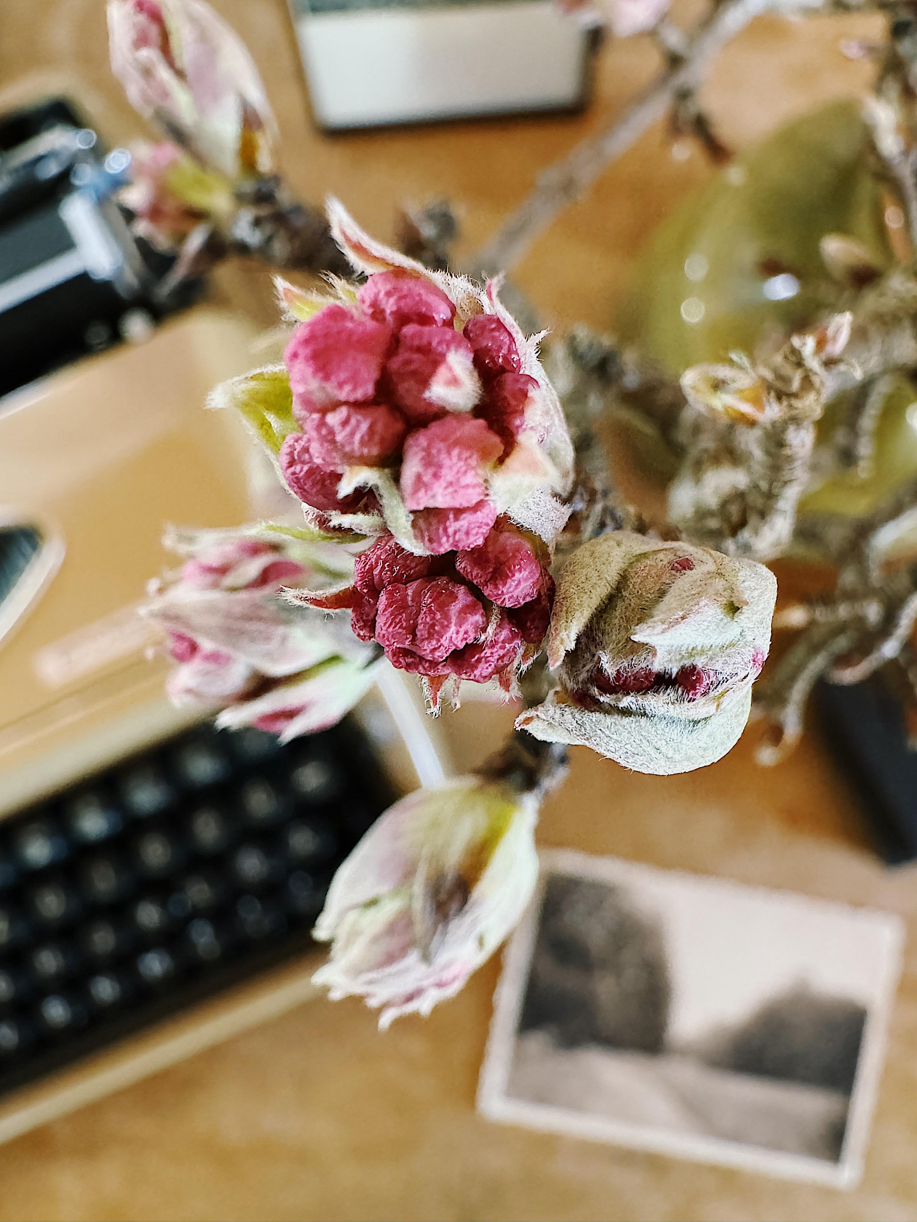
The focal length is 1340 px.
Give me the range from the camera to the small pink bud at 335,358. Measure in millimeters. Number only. 102
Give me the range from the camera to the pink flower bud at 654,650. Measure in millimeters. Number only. 109
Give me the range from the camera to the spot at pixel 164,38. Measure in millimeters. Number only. 153
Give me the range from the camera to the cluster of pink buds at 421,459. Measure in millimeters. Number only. 102
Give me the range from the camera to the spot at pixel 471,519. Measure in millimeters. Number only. 106
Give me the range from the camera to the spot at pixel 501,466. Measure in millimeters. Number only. 106
